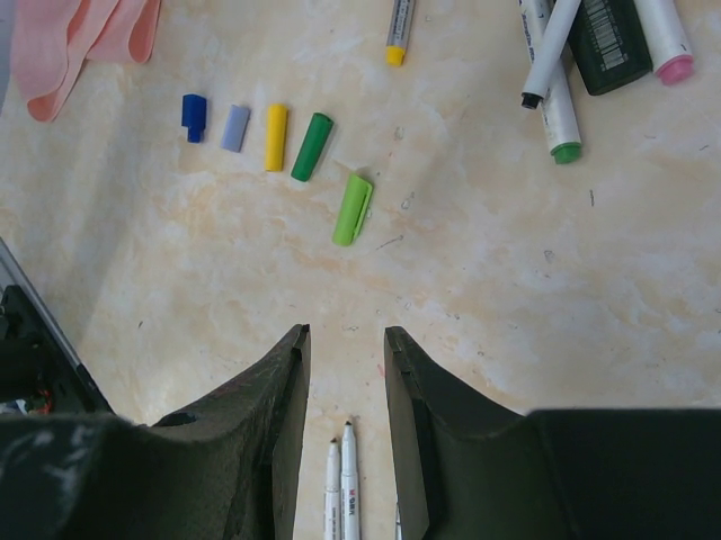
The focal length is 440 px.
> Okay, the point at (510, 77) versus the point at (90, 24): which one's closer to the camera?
the point at (510, 77)
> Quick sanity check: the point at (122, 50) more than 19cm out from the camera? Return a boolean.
true
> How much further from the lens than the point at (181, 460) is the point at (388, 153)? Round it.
21cm
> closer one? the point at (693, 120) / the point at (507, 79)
the point at (693, 120)
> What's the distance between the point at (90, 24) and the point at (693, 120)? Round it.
47cm
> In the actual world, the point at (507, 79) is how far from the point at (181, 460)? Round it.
23cm
